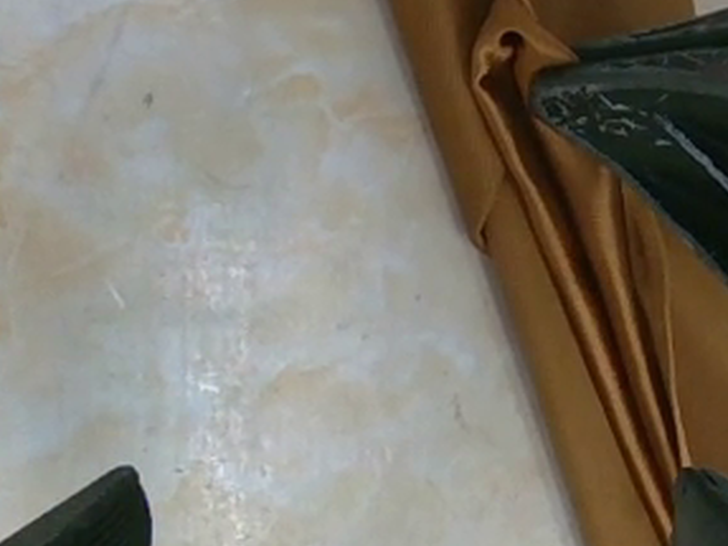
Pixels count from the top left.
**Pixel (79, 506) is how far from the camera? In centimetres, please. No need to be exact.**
Somewhere near 13 cm.

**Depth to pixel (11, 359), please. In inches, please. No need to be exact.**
Around 9 in.

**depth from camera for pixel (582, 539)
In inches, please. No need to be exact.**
Its depth is about 13 in.

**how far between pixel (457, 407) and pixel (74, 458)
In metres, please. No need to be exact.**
That's roughly 0.10 m.

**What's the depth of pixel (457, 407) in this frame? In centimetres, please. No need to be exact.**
The camera is 29 cm from pixel (457, 407).

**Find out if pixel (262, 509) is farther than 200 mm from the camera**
Yes.

